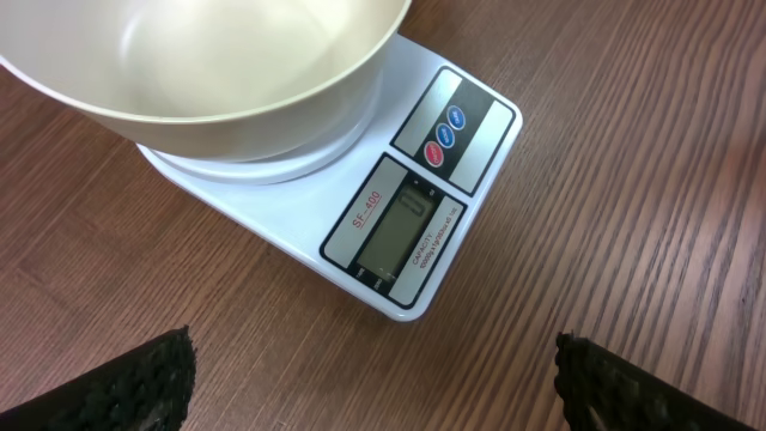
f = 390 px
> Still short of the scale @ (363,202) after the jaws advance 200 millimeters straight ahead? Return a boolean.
False
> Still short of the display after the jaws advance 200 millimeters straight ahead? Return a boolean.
False
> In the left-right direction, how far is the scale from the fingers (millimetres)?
11 millimeters to the left.
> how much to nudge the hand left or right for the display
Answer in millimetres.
10 millimeters to the right.
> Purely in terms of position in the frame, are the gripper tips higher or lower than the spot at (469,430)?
Higher.
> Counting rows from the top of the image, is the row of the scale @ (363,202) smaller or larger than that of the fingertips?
Smaller.
